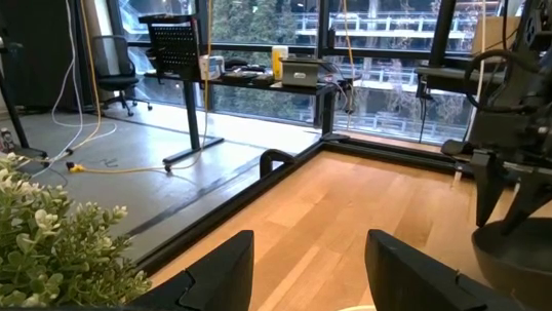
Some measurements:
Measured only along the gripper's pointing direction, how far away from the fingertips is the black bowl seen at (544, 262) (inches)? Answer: 9.8 in
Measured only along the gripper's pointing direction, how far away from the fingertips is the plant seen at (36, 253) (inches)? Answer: 2.3 in
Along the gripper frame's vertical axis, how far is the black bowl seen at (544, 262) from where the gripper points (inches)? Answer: down by 6.5 in
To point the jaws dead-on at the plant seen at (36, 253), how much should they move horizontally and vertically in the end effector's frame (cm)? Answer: left by 14.3 cm, down by 3.8 cm
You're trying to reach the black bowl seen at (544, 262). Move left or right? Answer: right
